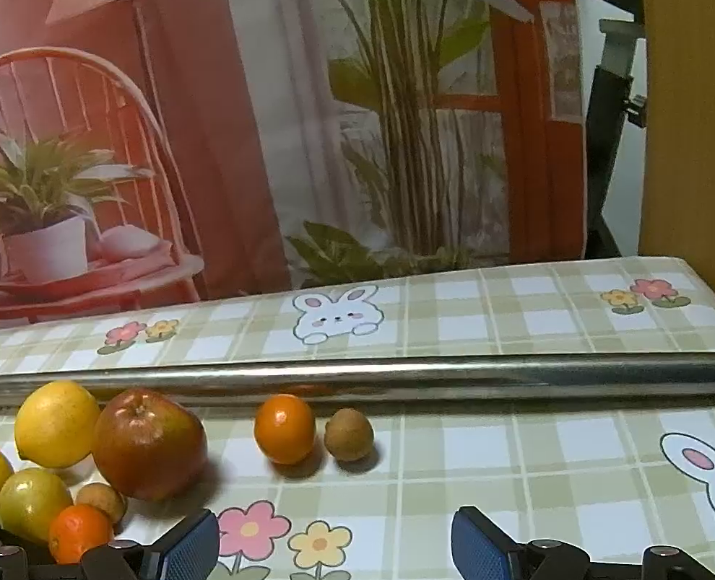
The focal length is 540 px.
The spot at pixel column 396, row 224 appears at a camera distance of 67.4 cm.
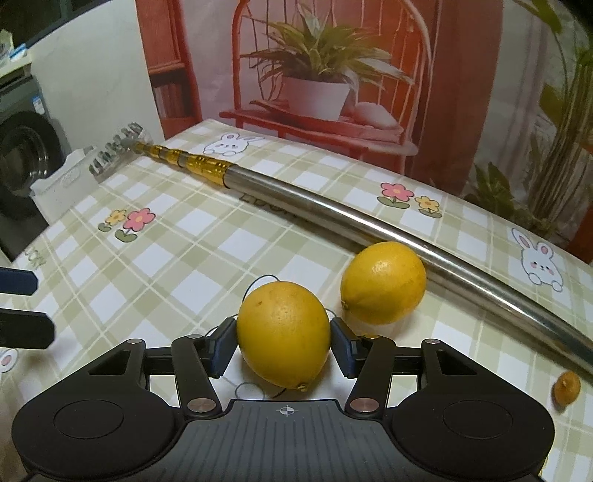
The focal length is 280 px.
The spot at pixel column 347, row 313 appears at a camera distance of 20.2 cm.
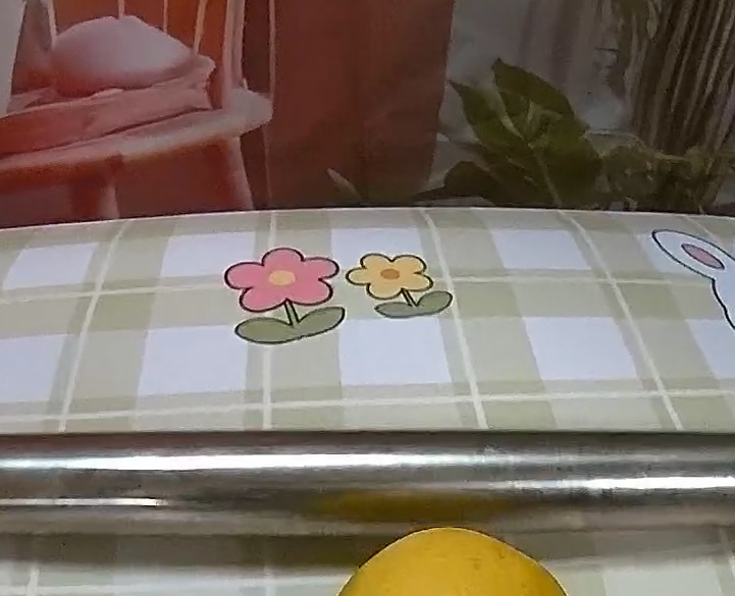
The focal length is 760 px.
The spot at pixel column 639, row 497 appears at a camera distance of 18.6 cm.
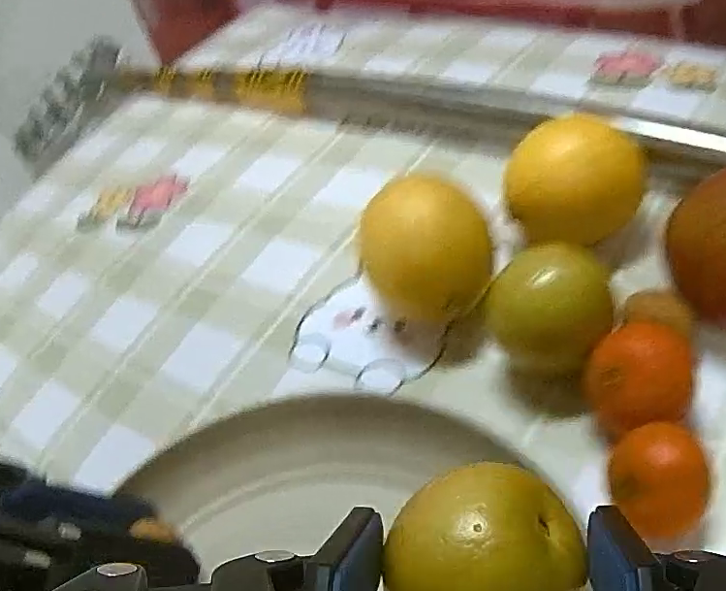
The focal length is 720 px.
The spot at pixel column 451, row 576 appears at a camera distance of 12.2 cm.
